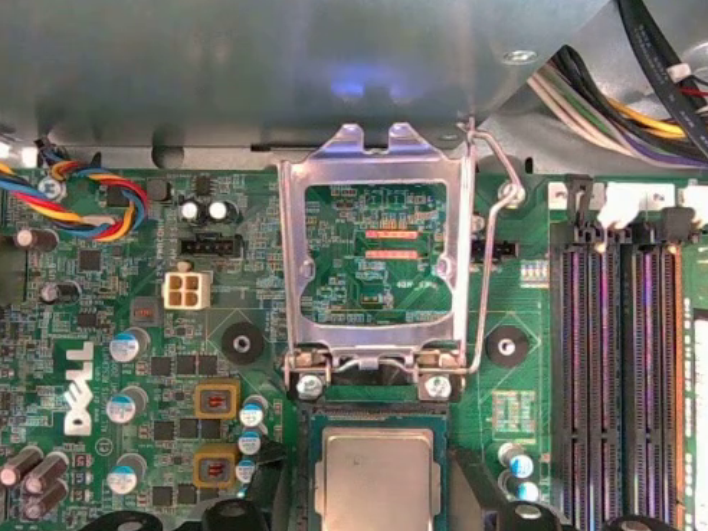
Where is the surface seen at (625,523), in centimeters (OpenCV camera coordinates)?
(5.0, 4.8, 10.8)

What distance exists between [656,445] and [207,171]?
146mm

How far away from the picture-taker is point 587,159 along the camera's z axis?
175mm

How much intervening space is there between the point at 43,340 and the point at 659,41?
201 millimetres

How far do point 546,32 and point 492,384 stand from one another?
4.12 inches

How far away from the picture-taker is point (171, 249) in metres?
0.160

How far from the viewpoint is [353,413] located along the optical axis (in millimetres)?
156

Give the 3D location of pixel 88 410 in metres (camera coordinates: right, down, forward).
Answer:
(-0.075, 0.041, 0.159)

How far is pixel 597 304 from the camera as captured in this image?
16.1cm

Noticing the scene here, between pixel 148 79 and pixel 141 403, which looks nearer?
pixel 148 79

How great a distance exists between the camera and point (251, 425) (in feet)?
0.503

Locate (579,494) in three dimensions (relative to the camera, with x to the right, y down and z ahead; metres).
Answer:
(0.062, 0.063, 0.161)

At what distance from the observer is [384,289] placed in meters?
0.163

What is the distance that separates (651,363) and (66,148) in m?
0.180

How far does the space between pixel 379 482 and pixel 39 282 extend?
0.110 meters

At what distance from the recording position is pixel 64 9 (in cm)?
7.8

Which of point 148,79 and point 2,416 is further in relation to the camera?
point 2,416

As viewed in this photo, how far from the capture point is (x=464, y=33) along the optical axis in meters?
0.087

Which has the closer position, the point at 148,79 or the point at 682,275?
the point at 148,79

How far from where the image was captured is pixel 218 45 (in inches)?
3.60
